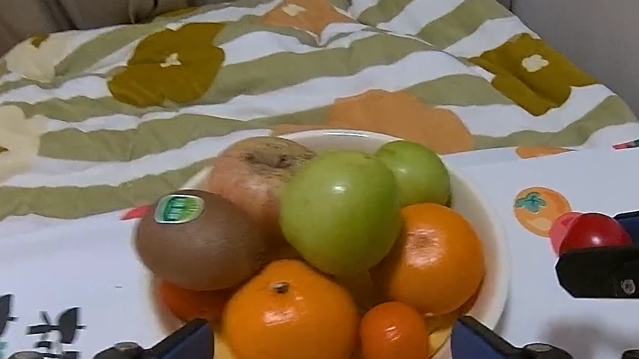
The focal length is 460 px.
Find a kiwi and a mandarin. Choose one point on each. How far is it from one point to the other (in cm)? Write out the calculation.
Kiwi: at (197, 240), depth ~ 19.5 cm
Mandarin: at (289, 323), depth ~ 19.2 cm
Difference across the image ~ 5.4 cm
Depth difference = 19.5 - 19.2 = 0.3 cm
Straight-line distance = sqrt(difference across the image**2 + depth difference**2) = sqrt(5.4**2 + 0.3**2) = 5.4 cm
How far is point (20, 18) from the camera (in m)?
1.00
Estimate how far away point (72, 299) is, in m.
0.27
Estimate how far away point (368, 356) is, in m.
0.20
